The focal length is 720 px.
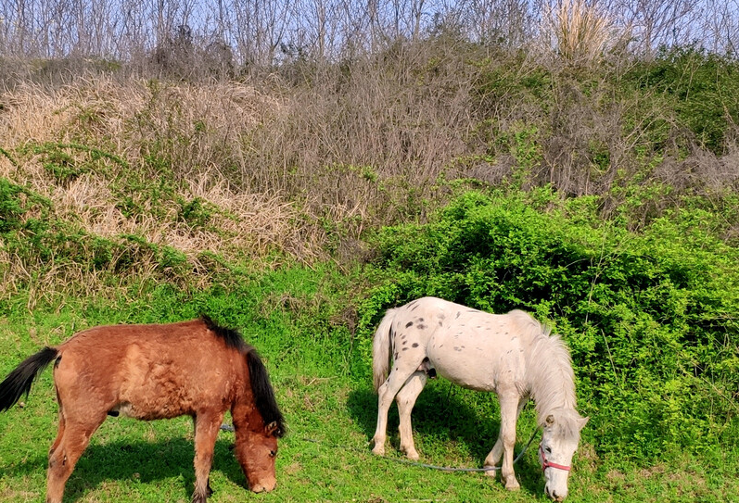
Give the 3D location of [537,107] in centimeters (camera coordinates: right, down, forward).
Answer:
(293, -250, 1276)

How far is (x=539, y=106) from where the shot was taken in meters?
12.8

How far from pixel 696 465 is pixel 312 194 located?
6.94 metres

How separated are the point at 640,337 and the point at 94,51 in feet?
49.1

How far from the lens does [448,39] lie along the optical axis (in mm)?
15348

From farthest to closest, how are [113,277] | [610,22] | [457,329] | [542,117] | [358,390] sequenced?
[610,22]
[542,117]
[113,277]
[358,390]
[457,329]

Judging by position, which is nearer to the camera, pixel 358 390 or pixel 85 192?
pixel 358 390

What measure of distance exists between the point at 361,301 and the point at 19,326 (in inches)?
162

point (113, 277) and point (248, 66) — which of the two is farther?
point (248, 66)

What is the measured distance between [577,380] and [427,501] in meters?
2.21

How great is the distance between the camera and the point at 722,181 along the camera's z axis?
10.5 metres

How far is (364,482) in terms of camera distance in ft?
19.8

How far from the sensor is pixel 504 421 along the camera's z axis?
6099 millimetres

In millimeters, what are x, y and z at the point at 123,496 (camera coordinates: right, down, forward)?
(-1899, 1892, 5502)

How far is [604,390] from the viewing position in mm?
6862

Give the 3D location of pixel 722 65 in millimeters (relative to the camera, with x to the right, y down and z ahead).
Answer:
(6398, -3369, 13300)

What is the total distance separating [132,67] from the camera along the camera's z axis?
1523 centimetres

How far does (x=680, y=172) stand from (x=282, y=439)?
25.8 ft

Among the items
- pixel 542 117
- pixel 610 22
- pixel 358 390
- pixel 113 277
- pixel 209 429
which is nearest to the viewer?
pixel 209 429

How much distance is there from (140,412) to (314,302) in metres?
4.26

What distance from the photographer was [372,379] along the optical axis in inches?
313

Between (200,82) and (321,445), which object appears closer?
(321,445)

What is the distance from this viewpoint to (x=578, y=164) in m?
11.8
